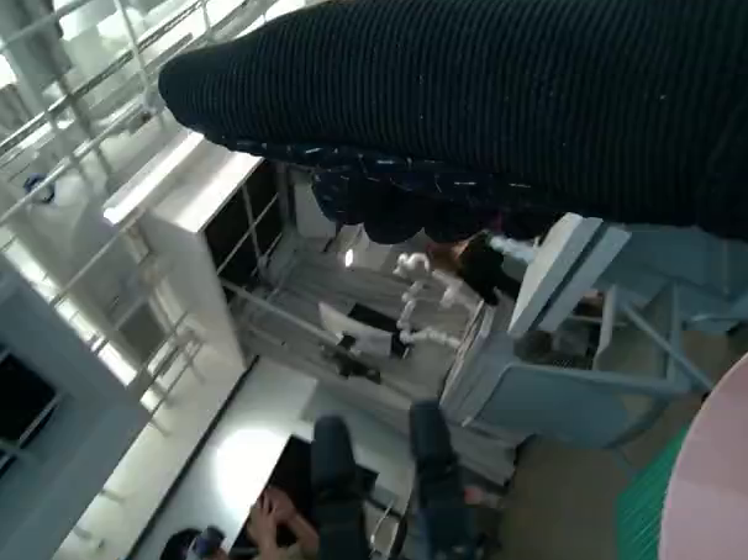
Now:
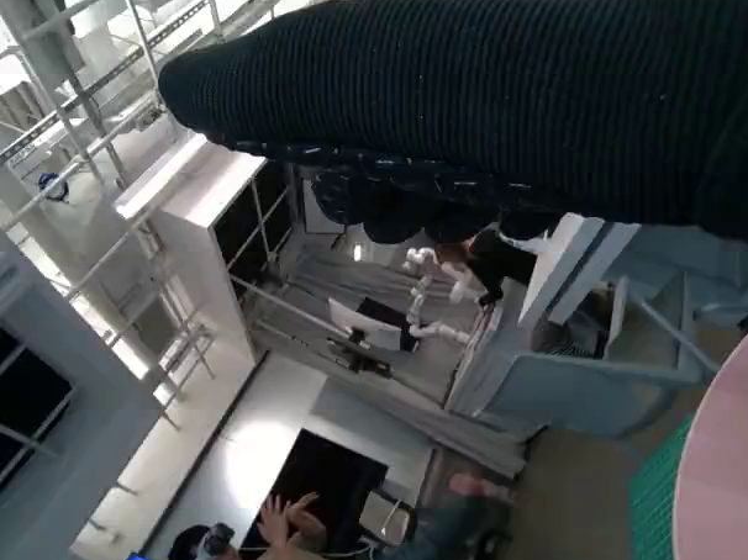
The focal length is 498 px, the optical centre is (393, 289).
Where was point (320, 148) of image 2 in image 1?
on the gripper
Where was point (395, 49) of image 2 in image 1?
moved
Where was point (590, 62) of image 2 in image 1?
on the gripper
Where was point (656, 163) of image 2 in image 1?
on the gripper
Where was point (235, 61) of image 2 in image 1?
on the gripper
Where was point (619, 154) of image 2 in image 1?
on the gripper
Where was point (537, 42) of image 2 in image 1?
on the gripper
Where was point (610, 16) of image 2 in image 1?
on the gripper
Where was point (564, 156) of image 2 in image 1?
on the gripper
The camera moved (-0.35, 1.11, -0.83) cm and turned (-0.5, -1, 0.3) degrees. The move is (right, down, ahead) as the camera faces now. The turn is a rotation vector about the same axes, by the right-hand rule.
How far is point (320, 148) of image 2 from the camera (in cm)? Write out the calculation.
Match in image 1: it moves with the camera, so can't triangulate
Depth ≈ 7.8 cm
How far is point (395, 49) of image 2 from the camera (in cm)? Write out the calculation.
Match in image 1: it moved, so can't triangulate
Depth ≈ 6.7 cm
